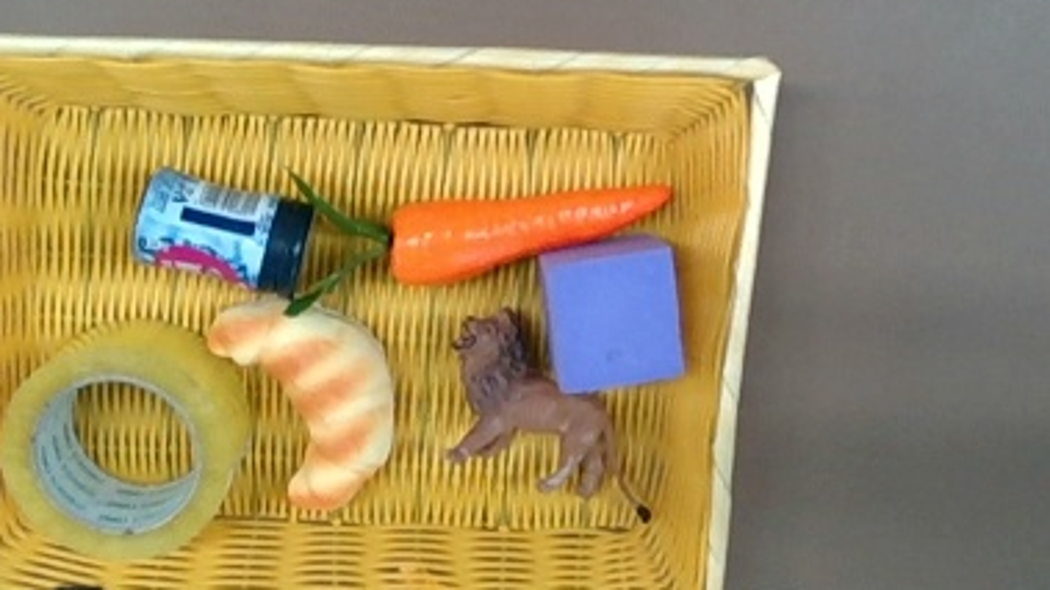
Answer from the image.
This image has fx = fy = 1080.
Q: With columns numbered from the left edge, is the column shift that would bring the tape to the centre negative or positive?
A: positive
Q: Would the claim that the basket at pixel (40, 139) is smaller than the tape be incorrect for the real objects?
A: yes
Q: With only a small cloth at hand, which would be harder to cover completely, the tape or the basket at pixel (40, 139)?
A: the basket
Q: Turning the picture 90 degrees anticlockwise into portrait, which half would hold the basket at pixel (40, 139), the bottom or top?
A: bottom
